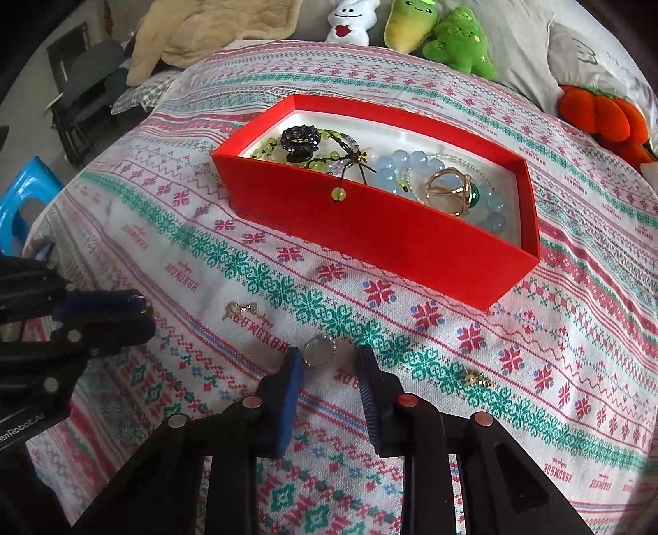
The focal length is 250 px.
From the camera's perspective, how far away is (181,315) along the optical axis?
13.3 cm

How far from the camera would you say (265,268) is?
145mm

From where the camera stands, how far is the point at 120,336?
9.2 cm

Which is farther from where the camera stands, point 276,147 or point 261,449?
point 276,147

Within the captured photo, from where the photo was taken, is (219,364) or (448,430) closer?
(448,430)

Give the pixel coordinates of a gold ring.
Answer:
[448, 191]

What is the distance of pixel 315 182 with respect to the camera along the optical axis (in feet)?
0.359

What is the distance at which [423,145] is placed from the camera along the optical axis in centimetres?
14.3

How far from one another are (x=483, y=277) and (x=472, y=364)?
0.045 metres

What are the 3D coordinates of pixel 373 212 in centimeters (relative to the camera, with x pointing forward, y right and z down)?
(11.0, 2.0, -3.4)

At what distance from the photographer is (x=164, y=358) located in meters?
0.117

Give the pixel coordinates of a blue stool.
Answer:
(25, 198)

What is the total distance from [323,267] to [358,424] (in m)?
0.086

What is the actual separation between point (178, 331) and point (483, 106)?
15.83 inches

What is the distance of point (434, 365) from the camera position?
11.6 centimetres

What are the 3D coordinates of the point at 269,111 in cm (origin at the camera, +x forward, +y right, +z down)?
(14.4, -4.3, -12.6)

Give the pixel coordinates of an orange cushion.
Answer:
[605, 119]

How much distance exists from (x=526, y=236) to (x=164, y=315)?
0.206 m

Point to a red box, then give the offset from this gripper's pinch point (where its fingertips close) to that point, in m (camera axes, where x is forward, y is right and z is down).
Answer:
[383, 243], offset (-0.004, 0.025, -0.060)

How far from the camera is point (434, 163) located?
128 mm

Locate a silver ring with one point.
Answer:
(319, 350)
